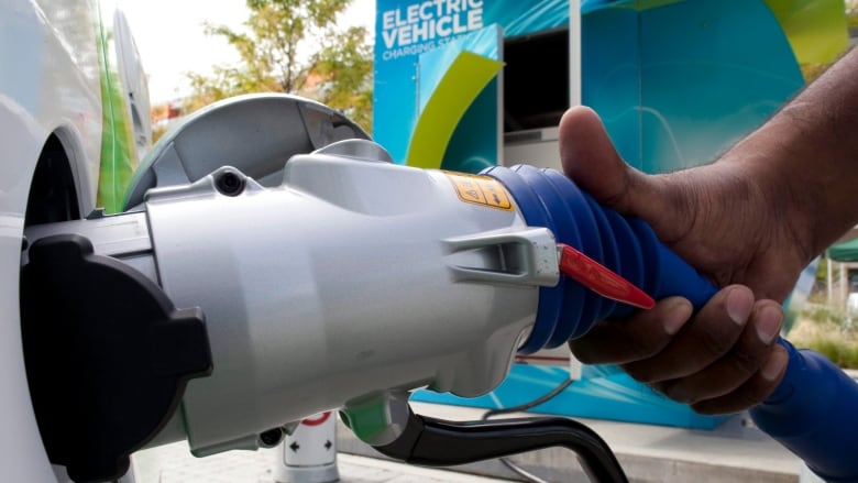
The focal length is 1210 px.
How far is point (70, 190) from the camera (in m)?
0.632
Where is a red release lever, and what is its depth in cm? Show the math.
Position in the image: (601, 278)
Edge pixels: (560, 255), (651, 307)
Size in the image = √((651 − 560)² + (307 − 255)²) = 105 px
Actual size ≈ 5.6 cm
Distance = focal length × actual size / size in the image = 1210 × 5.6 / 105 = 64.5 cm
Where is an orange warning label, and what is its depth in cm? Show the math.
Position in the image: (481, 190)
Edge pixels: (444, 173), (512, 202)
Size in the image = √((512 − 444)² + (202 − 173)²) = 74 px
Actual size ≈ 3.8 cm
Distance = focal length × actual size / size in the image = 1210 × 3.8 / 74 = 62.1 cm
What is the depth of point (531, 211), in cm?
64.5
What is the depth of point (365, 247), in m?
0.566
